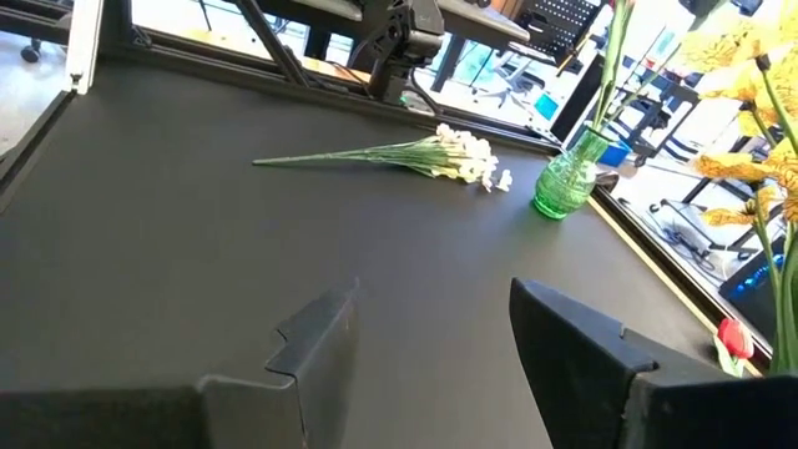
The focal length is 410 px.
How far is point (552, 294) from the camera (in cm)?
9.4
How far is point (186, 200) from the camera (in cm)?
35.7
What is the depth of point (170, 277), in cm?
29.2
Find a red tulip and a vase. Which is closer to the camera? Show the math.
Red tulip: pixel (736, 337), depth ≈ 46.5 cm
Vase: pixel (566, 181), depth ≈ 56.4 cm
Comparison: 46.5 < 56.4
Answer: red tulip
